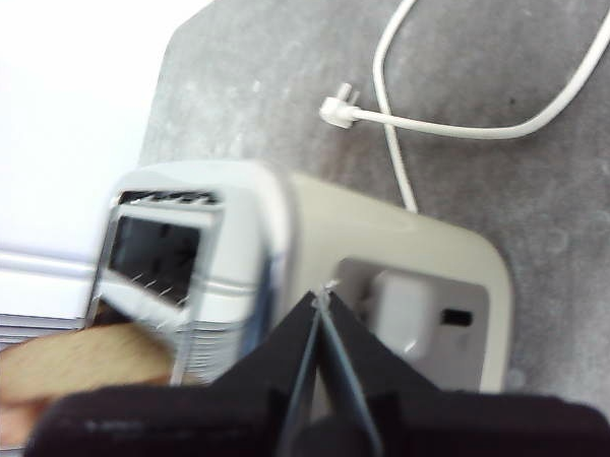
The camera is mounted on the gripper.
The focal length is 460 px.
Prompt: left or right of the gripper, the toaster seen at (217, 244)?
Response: Hmm, left.

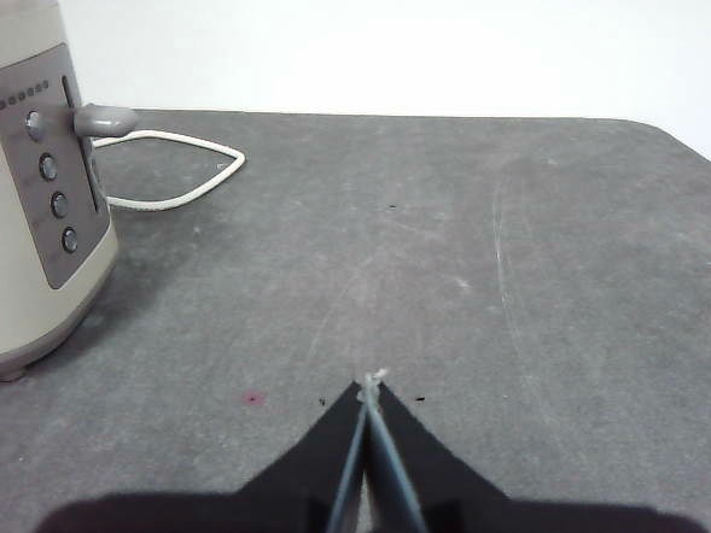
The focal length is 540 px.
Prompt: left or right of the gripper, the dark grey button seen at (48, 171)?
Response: Hmm, left.

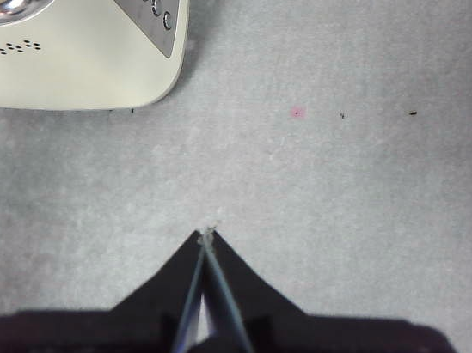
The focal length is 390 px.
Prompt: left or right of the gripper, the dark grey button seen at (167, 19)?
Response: Hmm, left.

